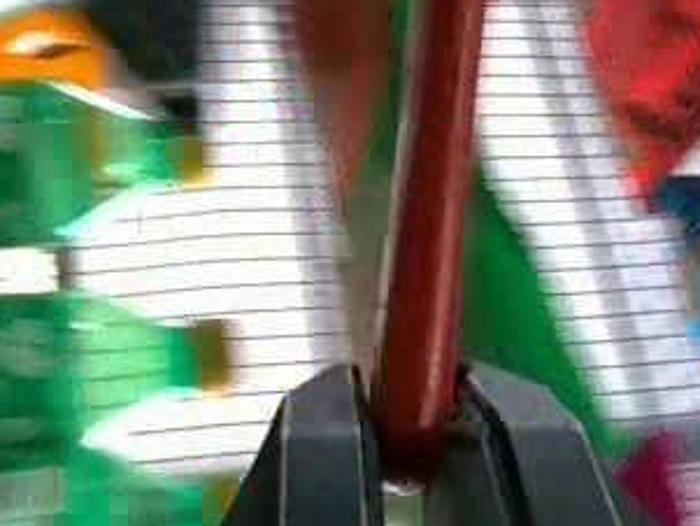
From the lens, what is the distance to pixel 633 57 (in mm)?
406

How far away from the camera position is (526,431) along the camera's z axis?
7.8 centimetres

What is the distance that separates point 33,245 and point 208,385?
0.080 m

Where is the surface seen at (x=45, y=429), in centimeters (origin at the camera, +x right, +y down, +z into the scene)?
(-10.5, 5.7, 30.6)

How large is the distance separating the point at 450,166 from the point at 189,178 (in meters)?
0.255

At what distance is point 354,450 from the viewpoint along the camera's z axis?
0.076 metres

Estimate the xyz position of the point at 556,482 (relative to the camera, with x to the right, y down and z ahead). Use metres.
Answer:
(0.016, 0.017, 0.071)

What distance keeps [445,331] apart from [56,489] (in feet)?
0.763

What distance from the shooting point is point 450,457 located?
81 mm

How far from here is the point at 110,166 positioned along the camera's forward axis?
32.6 cm

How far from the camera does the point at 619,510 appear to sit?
6.9 cm

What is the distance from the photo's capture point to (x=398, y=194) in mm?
88

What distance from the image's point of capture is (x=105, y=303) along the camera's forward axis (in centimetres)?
33.0

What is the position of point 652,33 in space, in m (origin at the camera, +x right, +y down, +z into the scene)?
(0.125, -0.095, 0.389)

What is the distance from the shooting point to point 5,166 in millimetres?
299
